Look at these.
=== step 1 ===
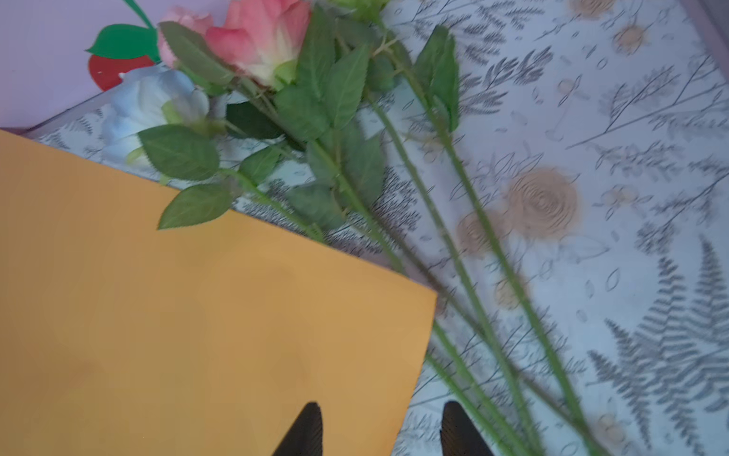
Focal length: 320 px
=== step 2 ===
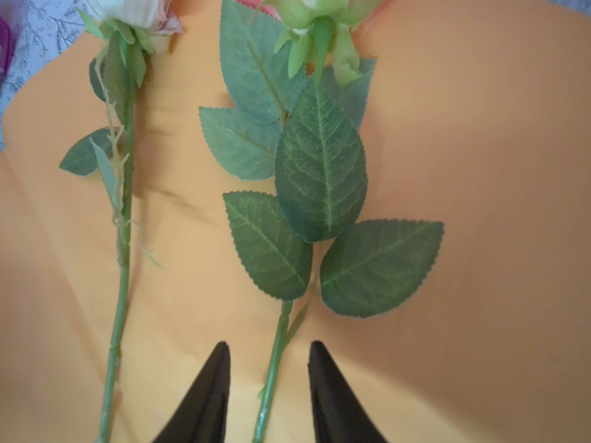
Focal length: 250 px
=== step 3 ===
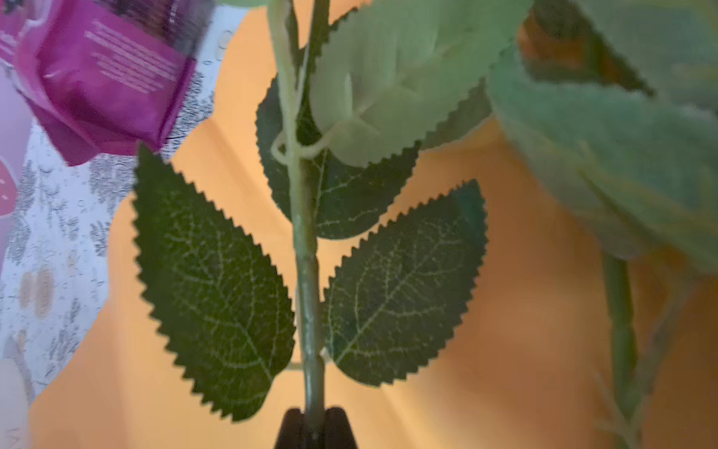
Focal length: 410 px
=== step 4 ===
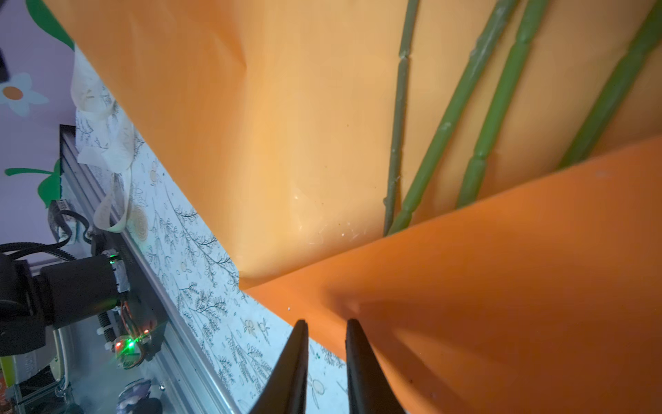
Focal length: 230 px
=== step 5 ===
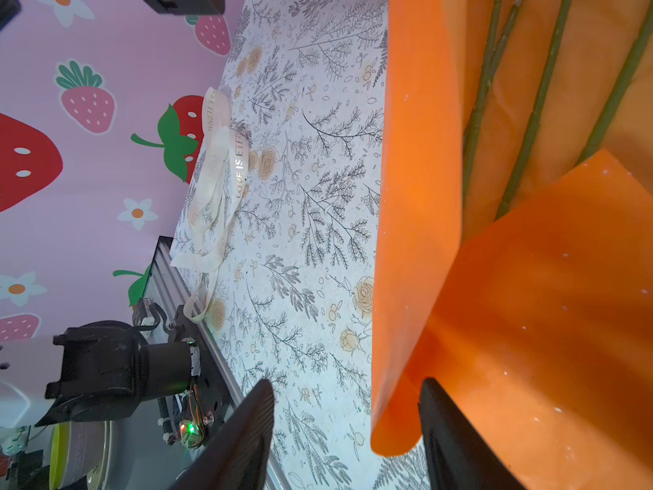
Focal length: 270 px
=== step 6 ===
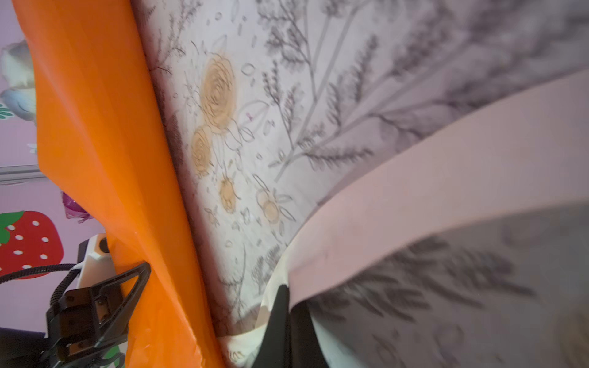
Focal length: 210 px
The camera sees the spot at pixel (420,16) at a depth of 53 millimeters.
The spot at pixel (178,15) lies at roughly 138 millimeters from the camera.
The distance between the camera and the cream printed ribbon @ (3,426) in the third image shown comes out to 280 millimeters.
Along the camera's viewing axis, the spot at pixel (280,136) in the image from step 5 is 342 millimeters out.
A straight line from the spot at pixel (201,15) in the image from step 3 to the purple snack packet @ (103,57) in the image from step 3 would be 55 millimeters long.
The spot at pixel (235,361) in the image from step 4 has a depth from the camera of 187 millimeters.
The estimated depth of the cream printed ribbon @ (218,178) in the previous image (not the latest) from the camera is 442 millimeters.
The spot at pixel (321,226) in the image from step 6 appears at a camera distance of 82 millimeters.
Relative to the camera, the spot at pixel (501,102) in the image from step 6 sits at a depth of 46 millimeters.
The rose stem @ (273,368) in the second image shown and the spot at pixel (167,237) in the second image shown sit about 91 millimeters from each other.
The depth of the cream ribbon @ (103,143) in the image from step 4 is 305 millimeters.
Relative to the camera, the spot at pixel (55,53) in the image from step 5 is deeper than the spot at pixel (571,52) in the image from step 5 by 288 millimeters.
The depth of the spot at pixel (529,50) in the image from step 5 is 155 millimeters.
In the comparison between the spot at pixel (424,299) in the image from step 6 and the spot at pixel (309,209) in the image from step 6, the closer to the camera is the spot at pixel (424,299) in the image from step 6.
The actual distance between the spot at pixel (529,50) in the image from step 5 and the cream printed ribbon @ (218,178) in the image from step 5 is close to 408 millimeters.
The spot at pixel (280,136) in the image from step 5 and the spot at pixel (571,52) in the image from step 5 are 279 millimeters apart.
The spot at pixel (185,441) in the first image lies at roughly 233 millimeters from the camera.
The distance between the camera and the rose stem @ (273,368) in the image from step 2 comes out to 122 millimeters.
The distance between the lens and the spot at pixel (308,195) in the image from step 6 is 85 millimeters.
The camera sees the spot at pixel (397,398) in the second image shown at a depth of 111 millimeters.
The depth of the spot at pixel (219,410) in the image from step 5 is 335 millimeters.
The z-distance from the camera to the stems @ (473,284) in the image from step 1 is 198 millimeters.
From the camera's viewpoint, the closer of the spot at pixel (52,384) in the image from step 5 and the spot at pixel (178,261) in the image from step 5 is the spot at pixel (52,384) in the image from step 5.
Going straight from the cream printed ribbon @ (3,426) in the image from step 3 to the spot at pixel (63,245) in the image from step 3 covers 130 millimeters.
